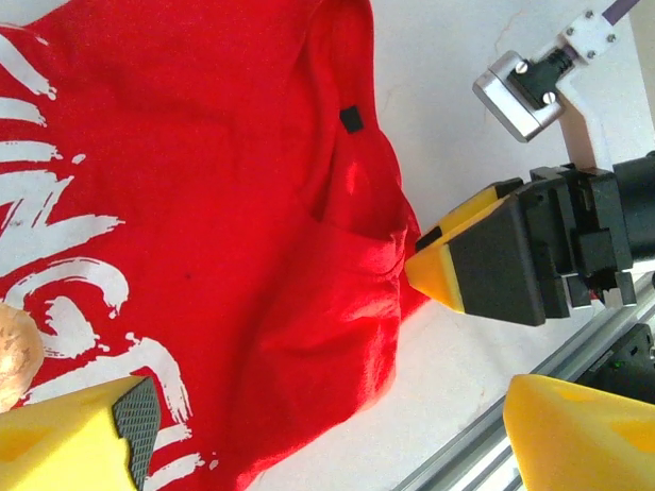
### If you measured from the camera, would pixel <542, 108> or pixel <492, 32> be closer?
pixel <542, 108>

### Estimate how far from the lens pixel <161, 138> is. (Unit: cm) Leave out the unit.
21.5

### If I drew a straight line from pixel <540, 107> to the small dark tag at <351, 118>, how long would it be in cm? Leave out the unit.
10.6

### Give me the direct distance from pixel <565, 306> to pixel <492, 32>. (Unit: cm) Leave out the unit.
28.6

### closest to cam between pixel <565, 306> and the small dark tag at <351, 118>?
pixel <565, 306>

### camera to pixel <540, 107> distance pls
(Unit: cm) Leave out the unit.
19.4

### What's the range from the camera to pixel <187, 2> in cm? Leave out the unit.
21.5

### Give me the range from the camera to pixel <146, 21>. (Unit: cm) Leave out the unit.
20.4

